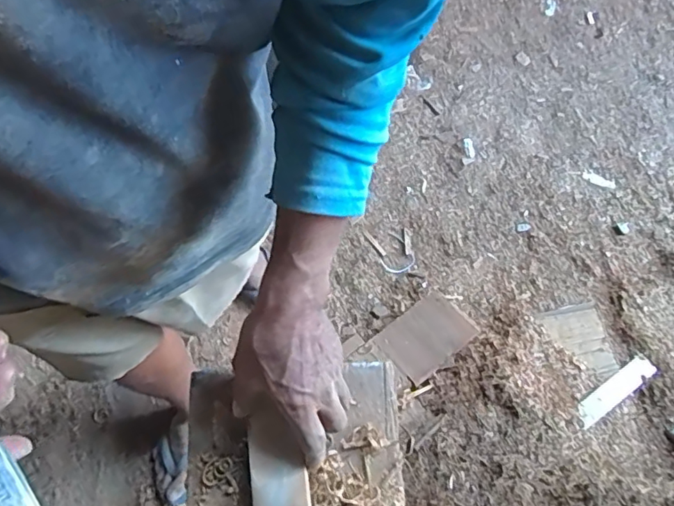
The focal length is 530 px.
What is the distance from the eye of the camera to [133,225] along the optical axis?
0.378 meters

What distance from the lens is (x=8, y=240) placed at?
1.155ft

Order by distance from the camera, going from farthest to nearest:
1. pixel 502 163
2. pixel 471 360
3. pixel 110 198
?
pixel 502 163
pixel 471 360
pixel 110 198

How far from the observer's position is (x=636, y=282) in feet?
4.048

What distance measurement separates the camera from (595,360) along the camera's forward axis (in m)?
1.159

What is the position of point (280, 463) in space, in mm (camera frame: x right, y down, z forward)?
(-51, 190, 485)

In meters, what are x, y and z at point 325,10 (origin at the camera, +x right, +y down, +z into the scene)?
(-0.007, -0.152, 0.331)

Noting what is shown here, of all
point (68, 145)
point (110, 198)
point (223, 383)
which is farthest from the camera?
point (223, 383)

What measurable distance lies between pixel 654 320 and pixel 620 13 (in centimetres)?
85.0

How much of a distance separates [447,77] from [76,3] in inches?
50.49

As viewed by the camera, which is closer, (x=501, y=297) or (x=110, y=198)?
(x=110, y=198)

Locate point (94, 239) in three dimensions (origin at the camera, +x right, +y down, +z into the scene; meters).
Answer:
(-0.176, -0.010, 0.385)

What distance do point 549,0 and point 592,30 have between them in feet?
0.468

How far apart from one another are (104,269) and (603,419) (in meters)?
1.059

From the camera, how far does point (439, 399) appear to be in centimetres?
110.2

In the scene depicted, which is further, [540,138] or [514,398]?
[540,138]

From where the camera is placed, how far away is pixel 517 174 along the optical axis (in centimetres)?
132.9

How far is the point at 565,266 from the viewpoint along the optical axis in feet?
4.133

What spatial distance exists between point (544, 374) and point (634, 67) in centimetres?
87.7

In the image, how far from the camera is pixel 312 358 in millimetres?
442

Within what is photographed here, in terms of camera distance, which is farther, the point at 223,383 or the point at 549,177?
the point at 549,177

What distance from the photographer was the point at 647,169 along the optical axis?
134.9 cm

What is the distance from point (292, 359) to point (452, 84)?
113.9cm
